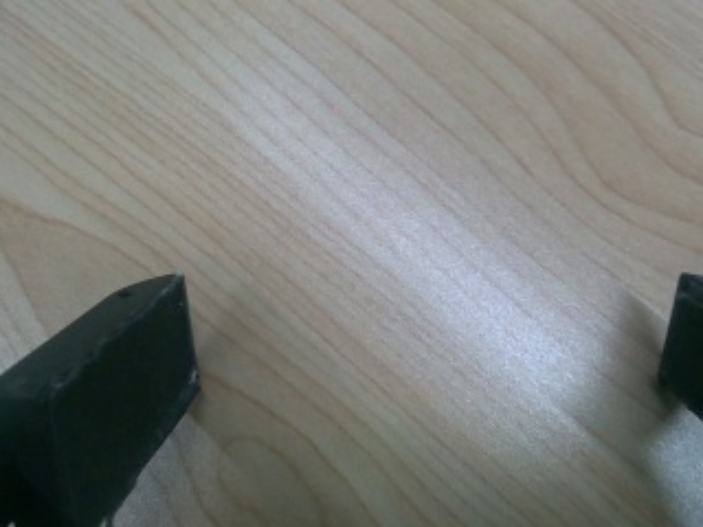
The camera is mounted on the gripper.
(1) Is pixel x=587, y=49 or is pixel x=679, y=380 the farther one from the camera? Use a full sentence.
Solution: Of the pair pixel x=587, y=49 and pixel x=679, y=380, the one farther out is pixel x=587, y=49.
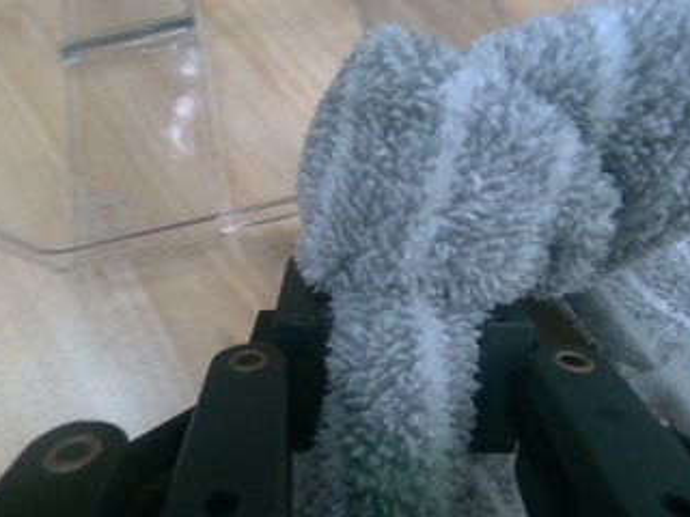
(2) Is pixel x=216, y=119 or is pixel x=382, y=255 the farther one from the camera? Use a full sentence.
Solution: Of the pair pixel x=216, y=119 and pixel x=382, y=255, the one farther out is pixel x=216, y=119.
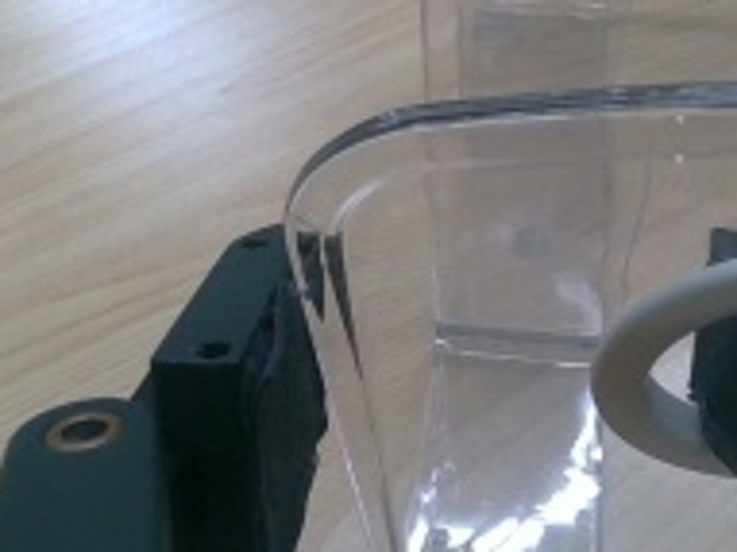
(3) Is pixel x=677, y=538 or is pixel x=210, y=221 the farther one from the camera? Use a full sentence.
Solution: Of the pair pixel x=677, y=538 and pixel x=210, y=221, the one farther out is pixel x=210, y=221.
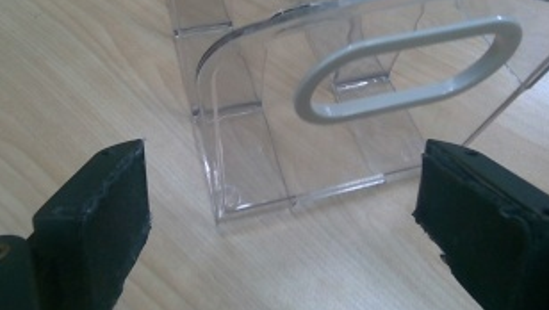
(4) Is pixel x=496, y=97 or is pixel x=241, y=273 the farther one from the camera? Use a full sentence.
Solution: Of the pair pixel x=496, y=97 and pixel x=241, y=273, the one farther out is pixel x=496, y=97.
